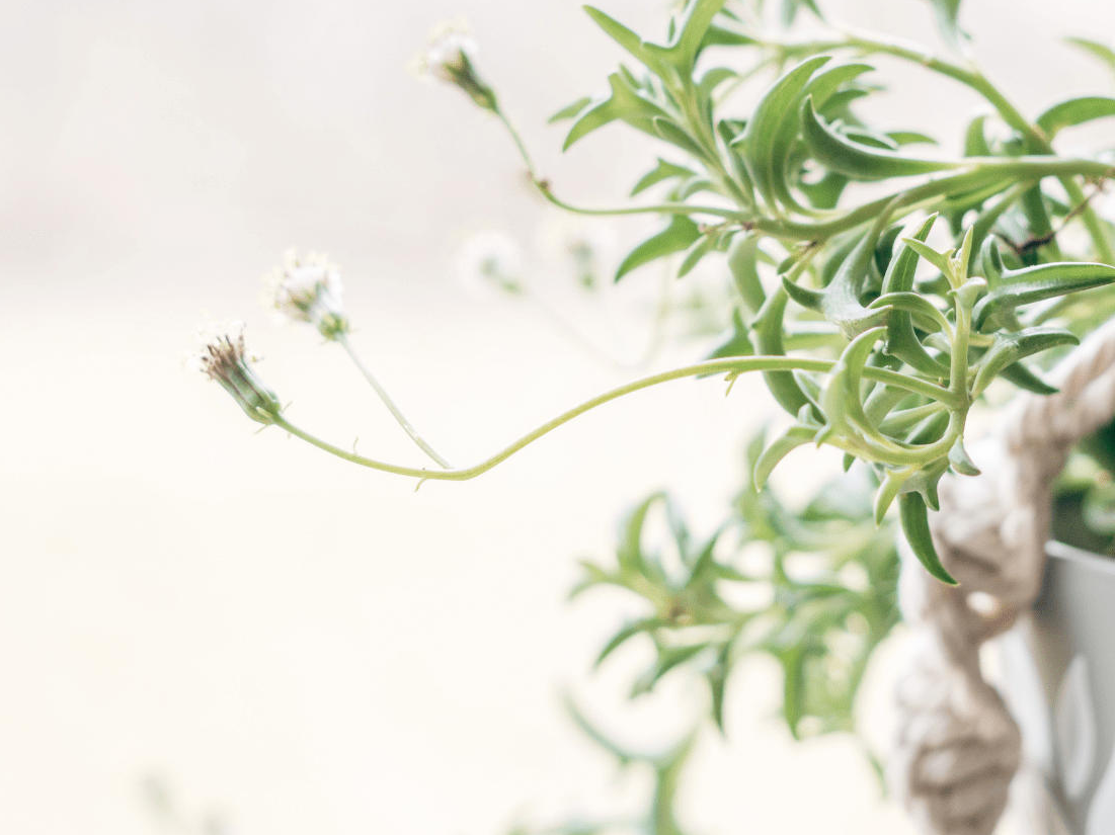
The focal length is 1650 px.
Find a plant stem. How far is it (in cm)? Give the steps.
Pixel: (574, 412)
Opposite edges: (300, 438), (942, 392)
Span in pixels = √((942 − 300)² + (438 − 392)²) = 644 px
Actual span ≈ 6.1 cm
Depth = focal length × actual span / span in pixels = 1650 × 6.1 / 644 = 15.6 cm
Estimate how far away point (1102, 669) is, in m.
0.191
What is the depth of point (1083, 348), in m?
0.184
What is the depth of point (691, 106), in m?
0.182
